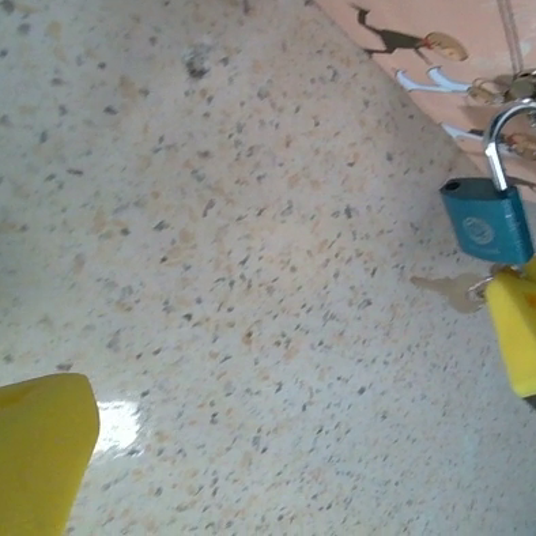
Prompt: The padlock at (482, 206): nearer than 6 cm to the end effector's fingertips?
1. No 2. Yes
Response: 1. No

